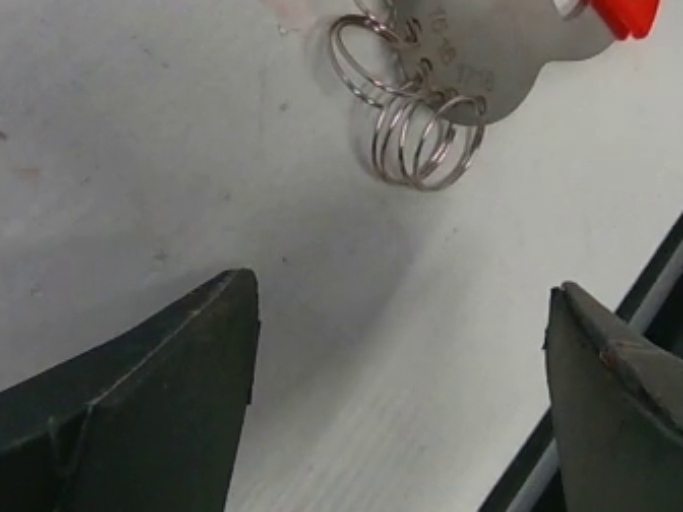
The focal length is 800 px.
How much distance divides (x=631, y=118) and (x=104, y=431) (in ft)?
0.555

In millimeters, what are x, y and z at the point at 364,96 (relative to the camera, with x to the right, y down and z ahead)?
(5, -32, 160)

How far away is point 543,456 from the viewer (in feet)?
0.701

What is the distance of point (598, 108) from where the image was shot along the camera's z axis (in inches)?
7.92

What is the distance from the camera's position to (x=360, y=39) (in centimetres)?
16.2

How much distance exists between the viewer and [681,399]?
3.41 inches

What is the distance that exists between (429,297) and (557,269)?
4.2 centimetres

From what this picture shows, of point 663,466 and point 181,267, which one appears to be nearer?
point 663,466

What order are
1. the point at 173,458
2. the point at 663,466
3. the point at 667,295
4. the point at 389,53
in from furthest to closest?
1. the point at 667,295
2. the point at 389,53
3. the point at 173,458
4. the point at 663,466

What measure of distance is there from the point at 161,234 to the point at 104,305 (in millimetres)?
16

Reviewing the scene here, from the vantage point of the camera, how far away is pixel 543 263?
0.200 metres

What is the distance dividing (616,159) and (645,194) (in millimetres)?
17

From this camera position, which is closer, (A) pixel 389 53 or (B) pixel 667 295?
(A) pixel 389 53

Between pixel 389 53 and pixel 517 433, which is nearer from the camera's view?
pixel 389 53

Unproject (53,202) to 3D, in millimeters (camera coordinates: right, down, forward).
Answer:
(-47, -9, 137)

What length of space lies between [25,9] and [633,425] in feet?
0.359

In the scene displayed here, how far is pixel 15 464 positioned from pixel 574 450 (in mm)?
77

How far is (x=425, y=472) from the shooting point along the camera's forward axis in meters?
0.191

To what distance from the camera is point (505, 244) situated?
19.1 cm

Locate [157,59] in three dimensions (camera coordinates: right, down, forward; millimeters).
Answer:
(-32, -34, 141)

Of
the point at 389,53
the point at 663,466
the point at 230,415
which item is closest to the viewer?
the point at 663,466

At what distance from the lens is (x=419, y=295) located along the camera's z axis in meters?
0.180

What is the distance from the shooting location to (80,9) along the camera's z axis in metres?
0.134
